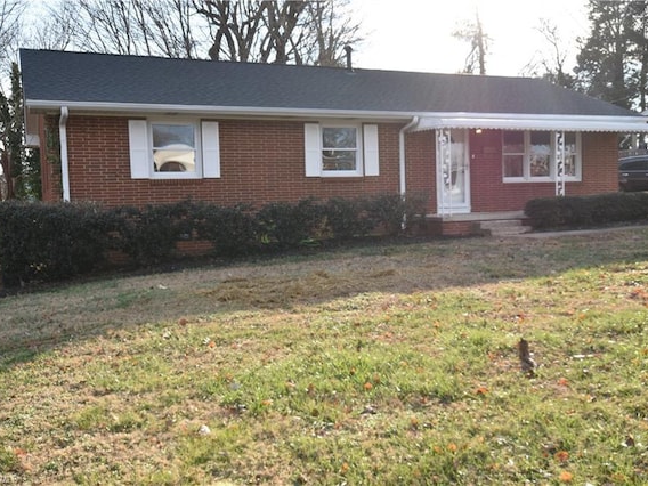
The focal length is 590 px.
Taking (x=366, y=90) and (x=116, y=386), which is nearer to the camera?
(x=116, y=386)

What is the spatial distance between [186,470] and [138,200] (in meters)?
9.62

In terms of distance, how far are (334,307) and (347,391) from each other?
8.05 ft

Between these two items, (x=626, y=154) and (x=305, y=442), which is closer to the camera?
(x=305, y=442)

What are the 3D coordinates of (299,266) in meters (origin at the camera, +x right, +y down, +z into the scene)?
(-0.40, 0.38, 9.63)

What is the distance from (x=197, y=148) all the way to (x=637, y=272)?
8689 millimetres

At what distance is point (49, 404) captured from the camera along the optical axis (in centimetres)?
413

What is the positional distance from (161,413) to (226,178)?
364 inches

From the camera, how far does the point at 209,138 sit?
12.5 m

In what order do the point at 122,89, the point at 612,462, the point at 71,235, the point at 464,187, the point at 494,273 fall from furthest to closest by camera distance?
the point at 464,187, the point at 122,89, the point at 71,235, the point at 494,273, the point at 612,462

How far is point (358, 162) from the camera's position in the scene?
13.9 metres

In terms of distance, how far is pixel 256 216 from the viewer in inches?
435

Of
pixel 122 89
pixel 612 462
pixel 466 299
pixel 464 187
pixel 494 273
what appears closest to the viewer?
pixel 612 462

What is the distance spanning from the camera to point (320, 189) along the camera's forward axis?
13.5m

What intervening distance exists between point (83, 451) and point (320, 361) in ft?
6.05

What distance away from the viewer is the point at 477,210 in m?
15.1

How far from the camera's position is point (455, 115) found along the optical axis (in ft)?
46.6

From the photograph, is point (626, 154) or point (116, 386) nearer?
point (116, 386)

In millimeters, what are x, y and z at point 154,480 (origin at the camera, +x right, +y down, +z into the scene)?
(-869, 1221, 3053)

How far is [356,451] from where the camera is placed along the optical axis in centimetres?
324

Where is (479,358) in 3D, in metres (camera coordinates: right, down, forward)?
(1.18, 0.88, 4.46)

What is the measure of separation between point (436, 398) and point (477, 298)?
2.87 metres

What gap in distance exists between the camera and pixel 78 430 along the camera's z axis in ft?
12.1
